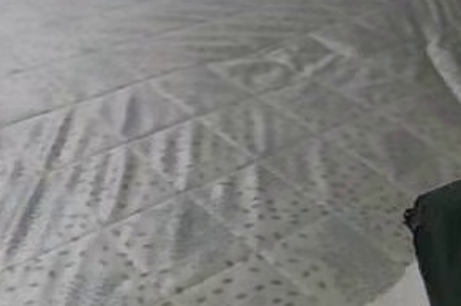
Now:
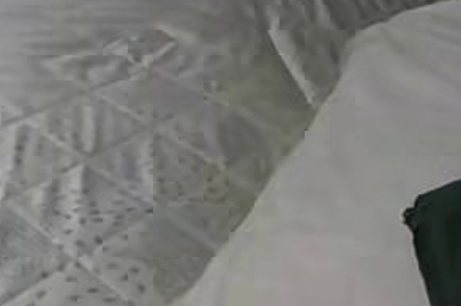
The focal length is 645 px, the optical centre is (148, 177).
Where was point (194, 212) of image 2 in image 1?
[368, 218]
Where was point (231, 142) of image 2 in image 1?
[399, 154]
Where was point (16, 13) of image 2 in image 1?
[181, 18]
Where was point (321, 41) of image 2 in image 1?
out of view
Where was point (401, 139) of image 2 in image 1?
out of view
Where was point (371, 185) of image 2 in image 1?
out of view
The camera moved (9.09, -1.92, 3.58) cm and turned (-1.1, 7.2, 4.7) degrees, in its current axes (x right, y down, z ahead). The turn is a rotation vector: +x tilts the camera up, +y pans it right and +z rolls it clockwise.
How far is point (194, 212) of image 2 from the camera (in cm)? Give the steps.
Match in image 1: (368, 218)
Lens distortion: small
With the camera's turn undone = (368, 218) rotated by (1.1, -7.2, -4.7) degrees = (283, 190)
Disparity in x = 283 − 194 = 89 px
Pixels from centre = 283 − 148 = 135 px
Depth = (focal length × move right − pixels from centre × move ahead) / disparity = (645 × 9.09 − 135 × 3.58) / 89 = (5863.05 − 483.3) / 89 = 5379.75 / 89 = 60.4 cm
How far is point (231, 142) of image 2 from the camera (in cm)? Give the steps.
Match in image 1: (399, 154)
Lens distortion: small
With the camera's turn undone = (399, 154) rotated by (1.1, -7.2, -4.7) degrees = (307, 126)
Disparity in x = 307 − 231 = 76 px
Pixels from centre = 307 − 148 = 159 px
Depth = (focal length × move right − pixels from centre × move ahead) / disparity = (645 × 9.09 − 159 × 3.58) / 76 = (5863.05 − 569.22) / 76 = 5293.83 / 76 = 69.7 cm
